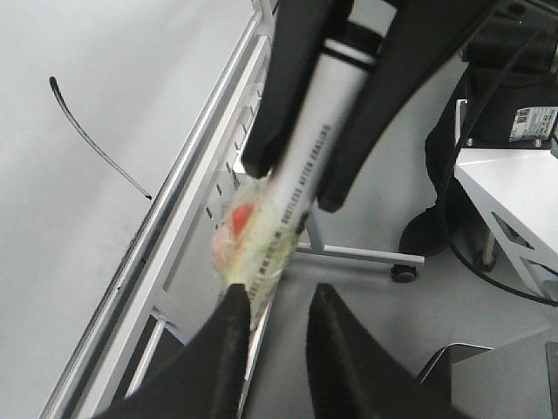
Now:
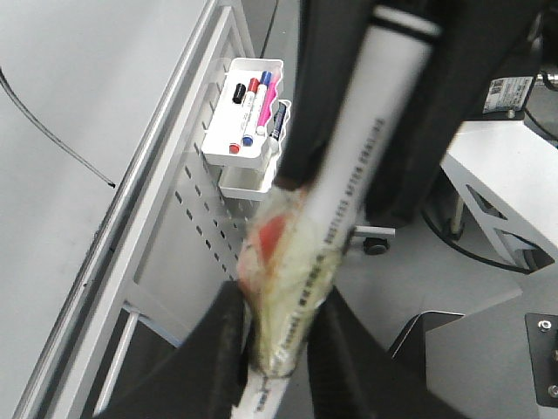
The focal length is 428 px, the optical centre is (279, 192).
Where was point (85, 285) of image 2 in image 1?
[118, 289]
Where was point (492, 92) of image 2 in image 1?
[518, 121]
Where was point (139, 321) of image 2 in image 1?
[166, 329]
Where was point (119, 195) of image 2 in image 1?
[155, 207]
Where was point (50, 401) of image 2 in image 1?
[79, 396]
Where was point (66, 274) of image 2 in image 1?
[103, 276]
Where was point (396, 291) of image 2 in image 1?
[423, 320]
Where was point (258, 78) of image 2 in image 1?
hidden
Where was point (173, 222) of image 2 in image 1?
[203, 236]
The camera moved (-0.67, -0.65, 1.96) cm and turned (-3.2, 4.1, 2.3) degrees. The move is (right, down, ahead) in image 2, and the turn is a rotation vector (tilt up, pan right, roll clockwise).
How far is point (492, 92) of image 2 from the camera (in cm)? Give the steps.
Match in image 1: (518, 121)
Lens distortion: small
Without the rotation = (518, 121) rotated by (3.2, -4.1, -2.3) degrees = (478, 90)
Parallax in x = 478 - 492 = -14 px
Pixels from centre = 478 - 279 = 199 px
Depth = (focal length * move right - pixels from centre * move ahead) / parallax = (428 * (-0.67) - 199 * 1.96) / (-14) = (-286.76 - 390.04) / (-14) = -676.8 / (-14) = 48.3 cm
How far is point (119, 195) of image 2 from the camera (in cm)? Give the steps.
Match in image 1: (155, 207)
Lens distortion: small
Without the rotation = (155, 207) rotated by (3.2, -4.1, -2.3) degrees = (121, 189)
Parallax in y = 189 - 195 = -6 px, too small to triangulate
Depth ~ 40.4 cm
